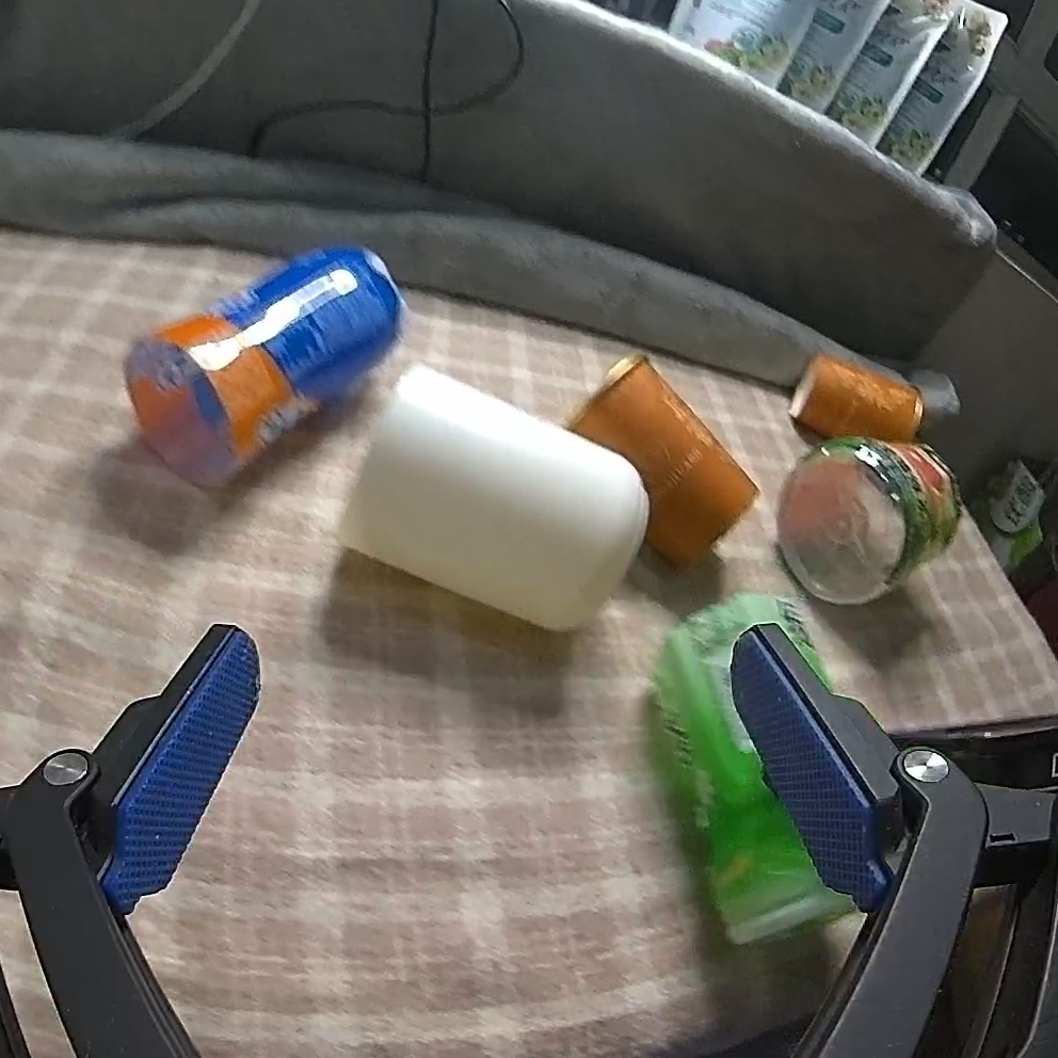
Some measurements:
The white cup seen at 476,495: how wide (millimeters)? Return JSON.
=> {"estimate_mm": 66}
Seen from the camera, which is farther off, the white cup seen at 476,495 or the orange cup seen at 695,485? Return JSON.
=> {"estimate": "orange cup"}
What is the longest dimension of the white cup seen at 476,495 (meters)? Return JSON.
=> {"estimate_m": 0.094}
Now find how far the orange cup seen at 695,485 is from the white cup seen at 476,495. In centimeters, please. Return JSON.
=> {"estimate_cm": 11.0}
